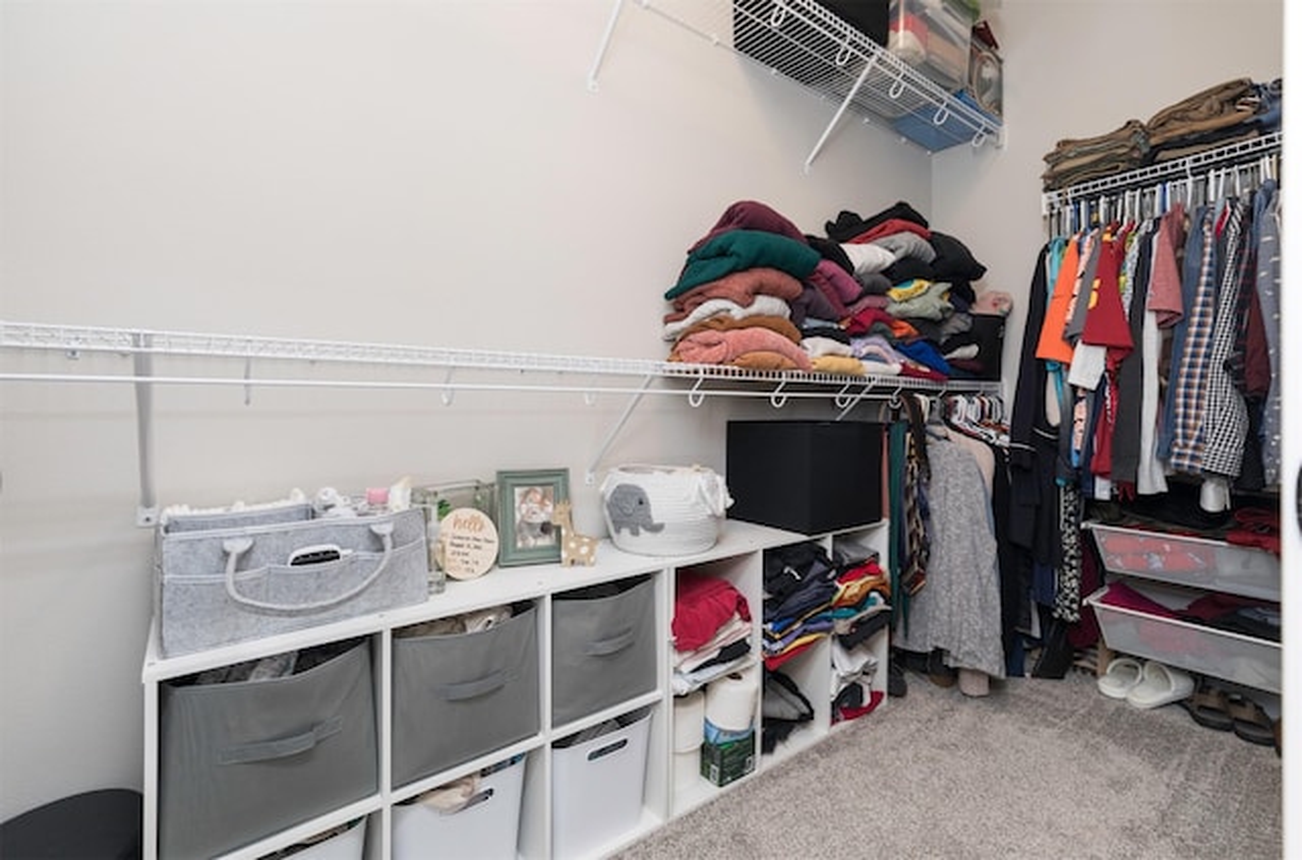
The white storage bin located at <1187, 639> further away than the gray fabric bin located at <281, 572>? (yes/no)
yes
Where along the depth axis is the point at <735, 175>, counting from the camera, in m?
1.93
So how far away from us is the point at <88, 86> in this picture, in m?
1.17
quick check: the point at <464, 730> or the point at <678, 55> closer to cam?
point at <464, 730>
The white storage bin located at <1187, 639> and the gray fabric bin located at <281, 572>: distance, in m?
2.09
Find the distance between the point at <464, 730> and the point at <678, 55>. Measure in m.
1.62
